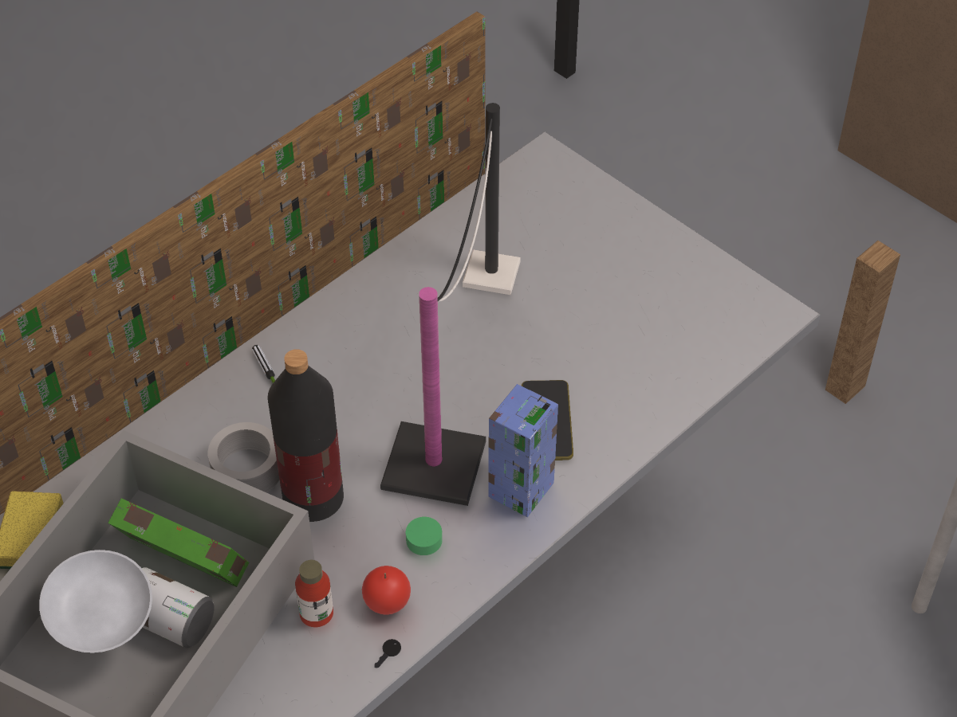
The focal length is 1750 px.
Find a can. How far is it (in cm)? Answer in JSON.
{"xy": [178, 610], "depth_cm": 231.4}
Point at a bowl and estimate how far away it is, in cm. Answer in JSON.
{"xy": [96, 601], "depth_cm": 232.5}
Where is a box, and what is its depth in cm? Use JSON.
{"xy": [521, 449], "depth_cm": 238.8}
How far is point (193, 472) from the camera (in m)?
2.41
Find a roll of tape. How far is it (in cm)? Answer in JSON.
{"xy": [242, 441], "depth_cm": 256.3}
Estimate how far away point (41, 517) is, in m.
2.46
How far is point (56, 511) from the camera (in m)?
2.47
